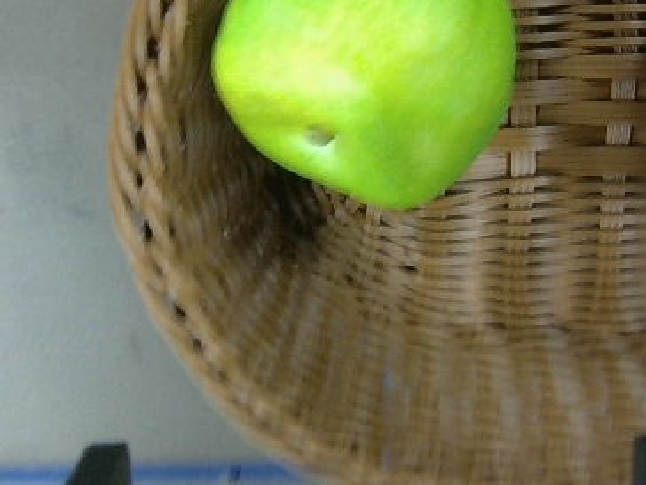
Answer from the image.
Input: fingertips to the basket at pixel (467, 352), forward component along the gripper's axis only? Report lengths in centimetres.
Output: 13.3
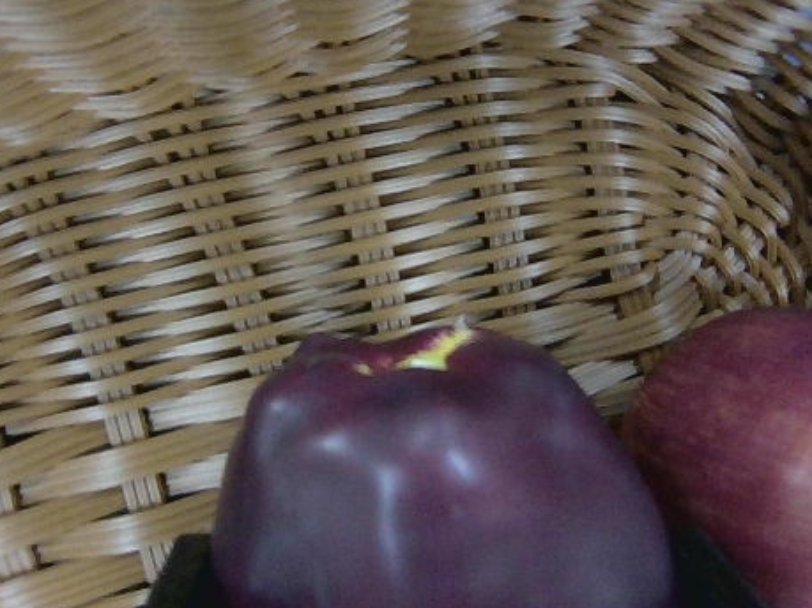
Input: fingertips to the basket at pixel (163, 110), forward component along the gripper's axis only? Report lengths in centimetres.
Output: 2.8
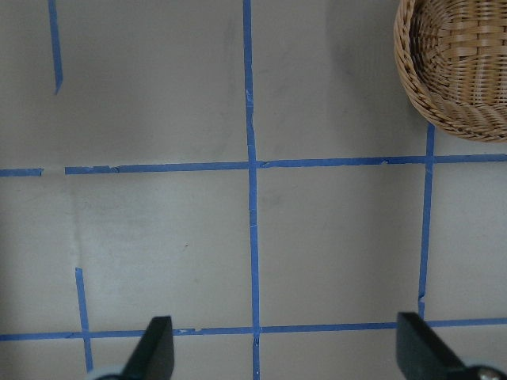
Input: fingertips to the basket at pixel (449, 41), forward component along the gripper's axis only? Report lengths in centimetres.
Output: 31.6
